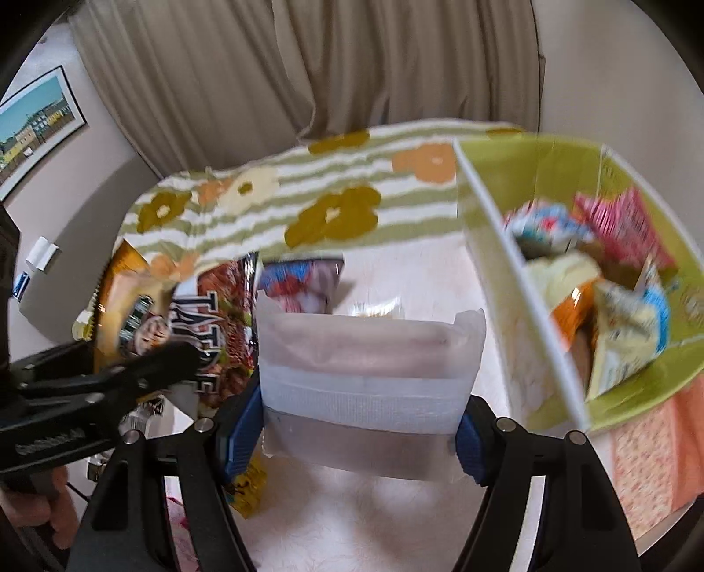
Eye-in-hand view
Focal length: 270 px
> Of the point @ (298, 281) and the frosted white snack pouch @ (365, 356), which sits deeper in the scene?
The point @ (298, 281).
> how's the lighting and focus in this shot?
soft indoor light, a bit blurry in places
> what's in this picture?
a gripper holds a frosted, see-through packet over a pale surface, with other snack-like packets around, a green bin of packets on the right, and a striped floral cover and curtains behind.
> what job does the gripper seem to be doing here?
picking up and sorting packets
